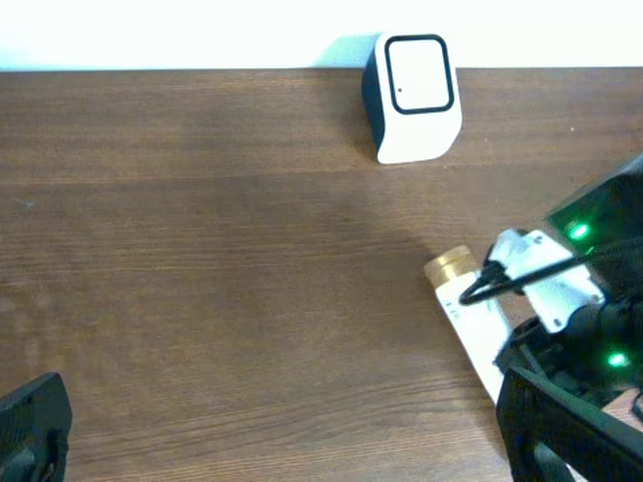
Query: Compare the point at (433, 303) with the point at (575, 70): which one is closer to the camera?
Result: point at (433, 303)
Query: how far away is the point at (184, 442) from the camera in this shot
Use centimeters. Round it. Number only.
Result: 37
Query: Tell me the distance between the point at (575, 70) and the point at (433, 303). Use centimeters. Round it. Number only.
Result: 42
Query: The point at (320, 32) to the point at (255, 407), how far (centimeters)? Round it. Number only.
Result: 41
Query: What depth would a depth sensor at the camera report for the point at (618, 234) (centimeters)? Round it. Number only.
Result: 24
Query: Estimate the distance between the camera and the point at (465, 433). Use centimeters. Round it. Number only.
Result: 43
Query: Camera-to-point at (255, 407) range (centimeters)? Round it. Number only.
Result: 39
